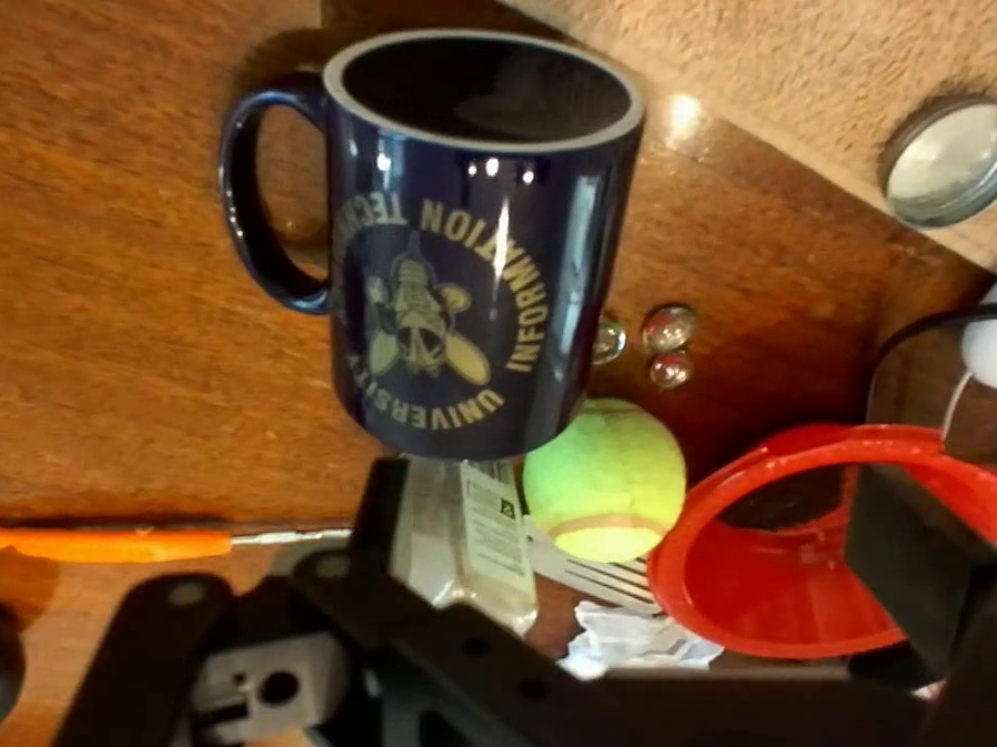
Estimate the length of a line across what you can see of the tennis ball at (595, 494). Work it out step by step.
Real size ≈ 6.1 cm
Endpoints: (553, 541), (662, 423)
Size in the image = √((662 − 553)² + (541 − 423)²) = 161 px
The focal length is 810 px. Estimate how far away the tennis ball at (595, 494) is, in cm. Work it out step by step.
Distance from the camera = focal length × real size / size in the image = 810 × 6.1 / 161 = 30.7 cm
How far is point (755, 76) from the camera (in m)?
0.246
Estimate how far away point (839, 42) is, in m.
0.240
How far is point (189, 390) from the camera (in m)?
0.311
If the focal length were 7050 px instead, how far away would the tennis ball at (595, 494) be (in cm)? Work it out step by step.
Distance from the camera = focal length × real size / size in the image = 7050 × 6.1 / 161 = 267.1 cm
